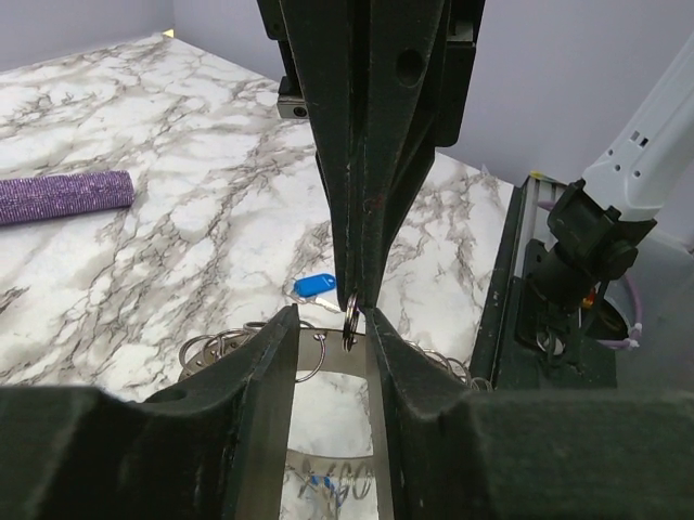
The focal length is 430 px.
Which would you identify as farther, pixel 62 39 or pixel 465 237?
pixel 62 39

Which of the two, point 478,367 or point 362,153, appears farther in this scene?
point 478,367

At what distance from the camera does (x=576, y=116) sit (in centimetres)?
66.5

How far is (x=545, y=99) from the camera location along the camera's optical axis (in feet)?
2.18

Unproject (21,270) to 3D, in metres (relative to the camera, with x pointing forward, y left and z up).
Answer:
(0.367, 0.287, -0.005)

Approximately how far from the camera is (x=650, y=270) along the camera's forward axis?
0.62 meters

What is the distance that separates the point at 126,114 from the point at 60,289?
1.037 feet

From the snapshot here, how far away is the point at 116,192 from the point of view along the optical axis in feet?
1.41

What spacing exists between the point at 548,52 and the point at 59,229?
680mm

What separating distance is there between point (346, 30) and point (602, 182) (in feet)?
1.24

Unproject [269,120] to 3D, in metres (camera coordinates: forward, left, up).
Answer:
(0.658, 0.125, 0.224)

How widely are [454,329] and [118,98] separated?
1.828 feet

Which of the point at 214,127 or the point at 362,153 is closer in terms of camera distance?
the point at 362,153

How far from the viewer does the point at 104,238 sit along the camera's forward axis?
0.41m

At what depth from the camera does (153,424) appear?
0.146 ft

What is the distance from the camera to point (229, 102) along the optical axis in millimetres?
668

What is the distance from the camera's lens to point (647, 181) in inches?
14.58
